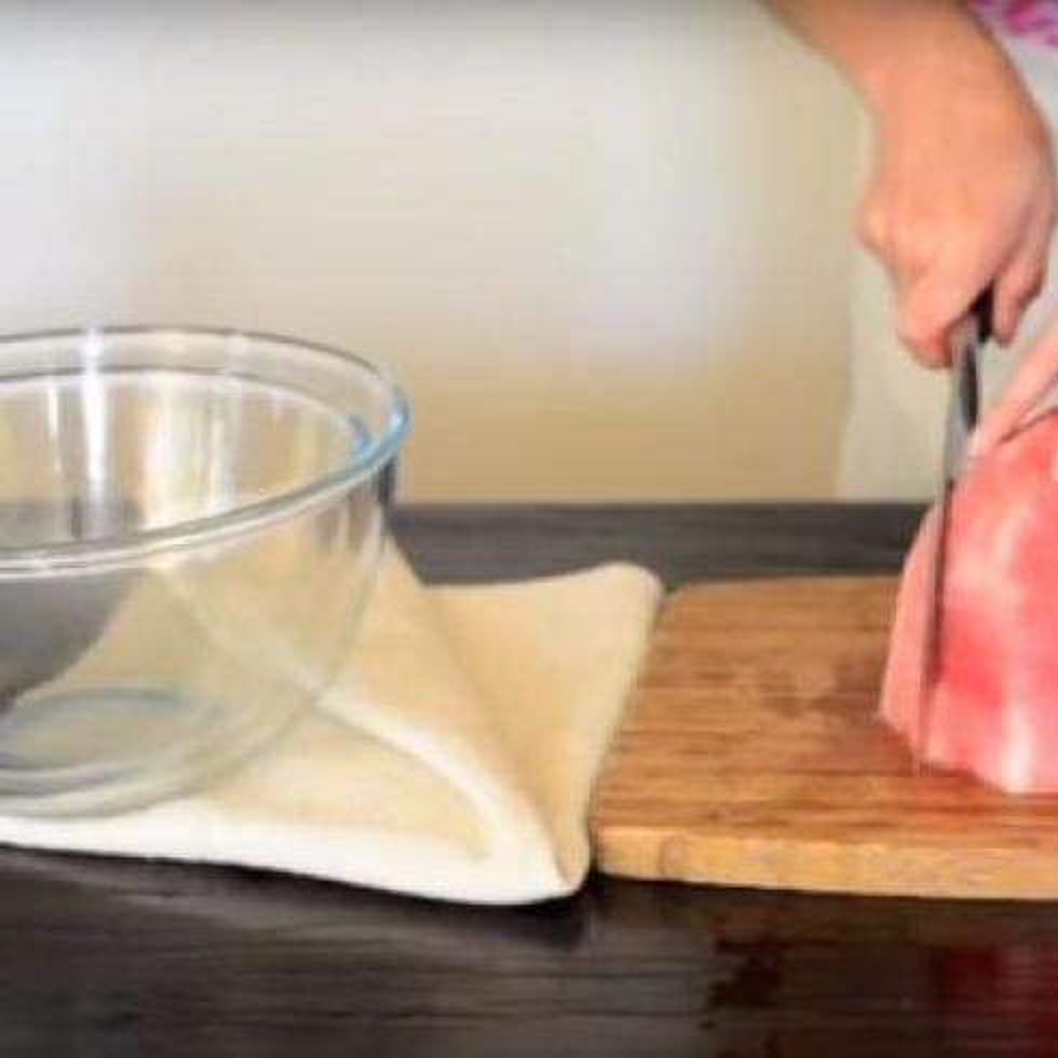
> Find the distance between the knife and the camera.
2.00 m
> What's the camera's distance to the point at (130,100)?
2.79 m
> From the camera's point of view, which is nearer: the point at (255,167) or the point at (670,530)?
The point at (670,530)
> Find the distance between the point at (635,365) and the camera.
2.85 m
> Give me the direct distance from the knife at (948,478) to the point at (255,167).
0.90 m
